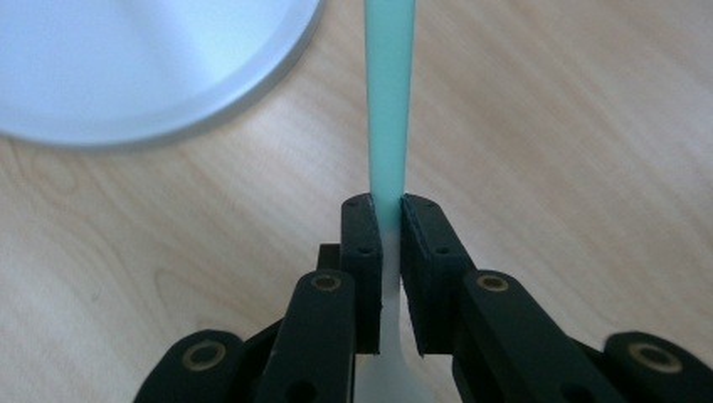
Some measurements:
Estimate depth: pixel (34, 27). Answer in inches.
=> Pixel (34, 27) sits about 6.6 inches away.
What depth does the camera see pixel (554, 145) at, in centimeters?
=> It's roughly 18.3 centimeters from the lens.
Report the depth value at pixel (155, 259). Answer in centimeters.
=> I'd estimate 16.0 centimeters.
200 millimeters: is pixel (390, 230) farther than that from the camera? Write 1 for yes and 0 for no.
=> 0
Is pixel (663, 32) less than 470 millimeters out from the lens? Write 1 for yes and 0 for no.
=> 1
